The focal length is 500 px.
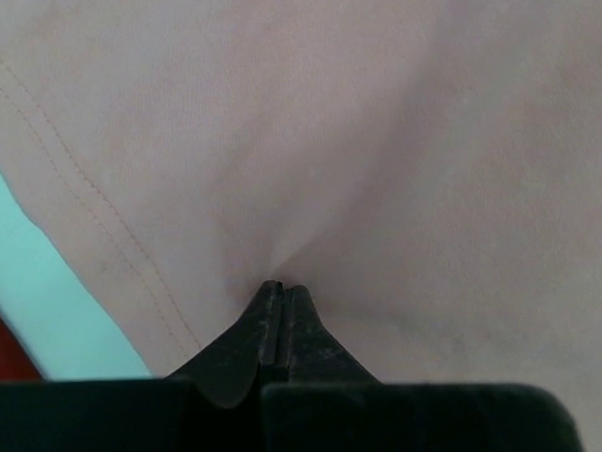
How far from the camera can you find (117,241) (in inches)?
6.14

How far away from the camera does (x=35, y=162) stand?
15.6cm

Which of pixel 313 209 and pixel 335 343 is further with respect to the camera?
pixel 313 209

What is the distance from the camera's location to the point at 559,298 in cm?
13.2

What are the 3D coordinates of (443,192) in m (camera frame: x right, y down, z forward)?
(0.038, -0.009, 0.132)

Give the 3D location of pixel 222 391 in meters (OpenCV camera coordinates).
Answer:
(-0.011, 0.024, 0.071)

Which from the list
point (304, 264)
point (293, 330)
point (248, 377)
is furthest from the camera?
point (304, 264)

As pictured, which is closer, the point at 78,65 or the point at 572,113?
the point at 572,113

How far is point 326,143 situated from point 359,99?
14 millimetres

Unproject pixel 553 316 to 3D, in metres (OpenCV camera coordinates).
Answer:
(0.068, 0.024, 0.133)

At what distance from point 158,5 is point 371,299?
10.1cm

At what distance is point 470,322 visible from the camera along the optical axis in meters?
0.138

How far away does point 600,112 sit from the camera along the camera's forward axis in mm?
120

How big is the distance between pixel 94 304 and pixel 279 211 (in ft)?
0.233

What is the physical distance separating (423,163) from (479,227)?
0.023m

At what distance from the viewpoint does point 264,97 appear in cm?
13.7

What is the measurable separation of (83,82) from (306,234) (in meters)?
0.079

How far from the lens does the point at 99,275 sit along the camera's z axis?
160 mm

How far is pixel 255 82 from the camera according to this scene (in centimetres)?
13.6

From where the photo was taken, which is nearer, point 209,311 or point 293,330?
point 293,330

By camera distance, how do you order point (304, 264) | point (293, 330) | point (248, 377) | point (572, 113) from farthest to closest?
point (304, 264), point (572, 113), point (293, 330), point (248, 377)

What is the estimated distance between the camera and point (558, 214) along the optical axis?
0.128m

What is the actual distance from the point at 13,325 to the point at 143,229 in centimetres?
6.4
